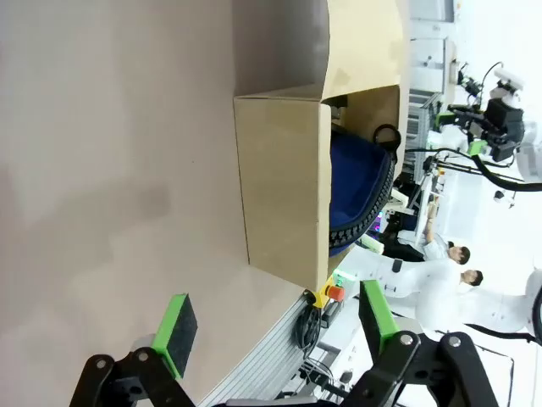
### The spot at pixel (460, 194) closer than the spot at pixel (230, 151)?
No

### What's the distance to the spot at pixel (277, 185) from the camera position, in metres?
0.26

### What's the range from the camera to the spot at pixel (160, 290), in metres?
0.24

